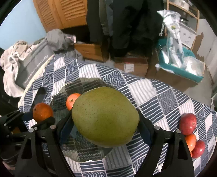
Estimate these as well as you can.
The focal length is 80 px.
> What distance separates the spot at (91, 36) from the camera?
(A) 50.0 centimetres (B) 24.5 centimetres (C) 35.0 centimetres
A
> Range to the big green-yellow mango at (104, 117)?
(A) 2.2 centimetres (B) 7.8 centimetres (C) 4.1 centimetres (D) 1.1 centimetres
B
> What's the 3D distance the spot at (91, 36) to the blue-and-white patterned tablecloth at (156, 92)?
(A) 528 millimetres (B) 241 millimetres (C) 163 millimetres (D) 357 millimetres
A
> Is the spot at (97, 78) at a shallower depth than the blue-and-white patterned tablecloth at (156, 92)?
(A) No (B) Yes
A
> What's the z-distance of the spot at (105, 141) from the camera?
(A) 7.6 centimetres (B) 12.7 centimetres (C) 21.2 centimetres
A
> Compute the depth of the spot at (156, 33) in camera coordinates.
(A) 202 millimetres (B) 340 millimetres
B
